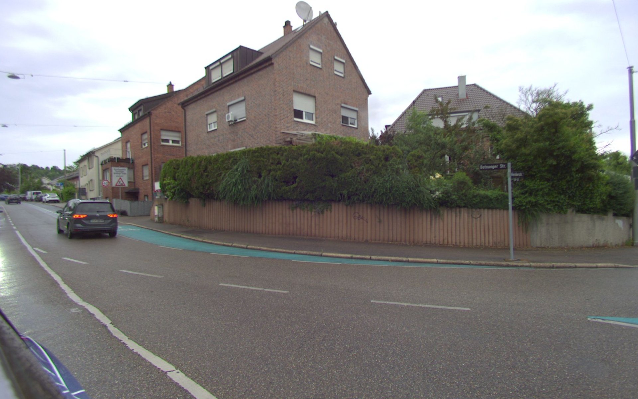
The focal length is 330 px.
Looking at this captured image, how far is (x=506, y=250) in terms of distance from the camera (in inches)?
503

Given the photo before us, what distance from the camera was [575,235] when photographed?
14453 millimetres

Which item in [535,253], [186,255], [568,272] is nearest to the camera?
[568,272]

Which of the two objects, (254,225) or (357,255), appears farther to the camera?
(254,225)

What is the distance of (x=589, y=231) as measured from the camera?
48.3 feet

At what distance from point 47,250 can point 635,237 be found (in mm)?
25879

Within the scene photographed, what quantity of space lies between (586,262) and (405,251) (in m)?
5.22

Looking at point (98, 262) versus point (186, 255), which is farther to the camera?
point (186, 255)

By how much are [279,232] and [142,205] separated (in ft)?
59.5

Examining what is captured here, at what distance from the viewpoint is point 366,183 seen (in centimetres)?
1373

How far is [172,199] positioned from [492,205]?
1693cm

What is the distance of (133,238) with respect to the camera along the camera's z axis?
15.2 meters

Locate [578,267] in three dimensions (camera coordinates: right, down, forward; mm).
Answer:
(7566, 1931, 9507)

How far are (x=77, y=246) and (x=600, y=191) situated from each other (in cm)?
2123

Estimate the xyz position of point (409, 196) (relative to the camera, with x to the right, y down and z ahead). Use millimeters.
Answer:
(3842, -100, 13406)

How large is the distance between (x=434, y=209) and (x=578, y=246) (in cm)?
683

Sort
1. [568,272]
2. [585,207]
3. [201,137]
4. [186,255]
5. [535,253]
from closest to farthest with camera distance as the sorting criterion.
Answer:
[568,272]
[186,255]
[535,253]
[585,207]
[201,137]

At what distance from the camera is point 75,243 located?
12862mm

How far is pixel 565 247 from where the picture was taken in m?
14.2

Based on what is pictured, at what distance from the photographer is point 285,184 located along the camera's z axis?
14717 millimetres

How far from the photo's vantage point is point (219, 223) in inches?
670

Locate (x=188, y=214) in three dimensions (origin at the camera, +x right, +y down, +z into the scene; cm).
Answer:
(-718, 91, 1897)

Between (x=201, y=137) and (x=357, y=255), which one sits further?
(x=201, y=137)
